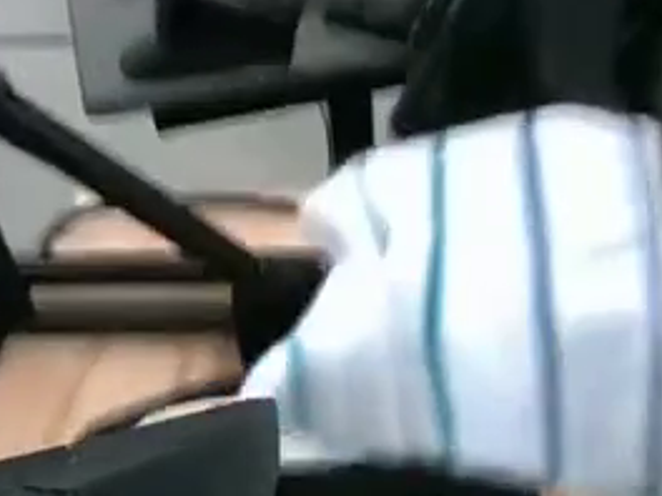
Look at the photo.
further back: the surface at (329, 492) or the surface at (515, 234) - The surface at (329, 492)
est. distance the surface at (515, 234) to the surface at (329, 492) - 333mm
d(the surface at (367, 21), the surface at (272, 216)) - 538mm
